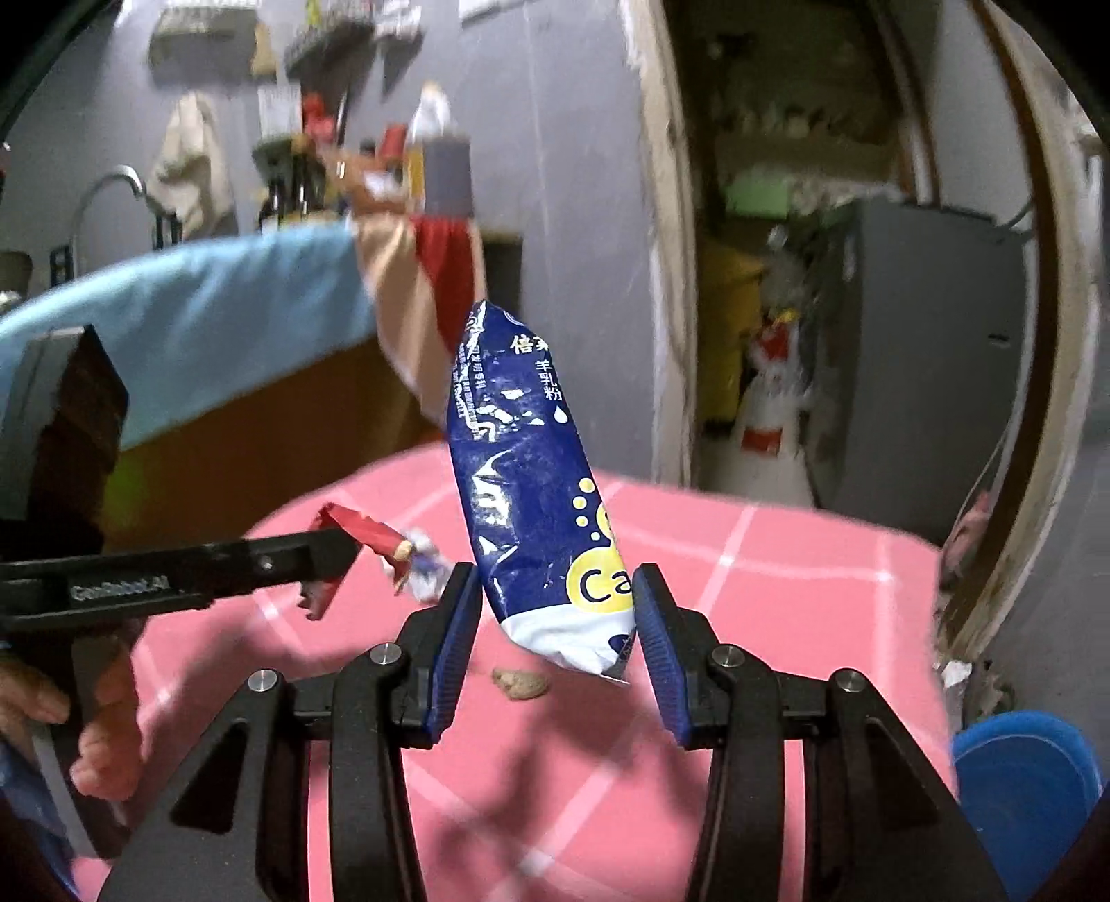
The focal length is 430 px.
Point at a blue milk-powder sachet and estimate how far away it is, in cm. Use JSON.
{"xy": [556, 583], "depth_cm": 11.7}
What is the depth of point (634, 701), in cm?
17.1
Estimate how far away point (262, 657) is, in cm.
18.7
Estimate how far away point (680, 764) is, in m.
0.14
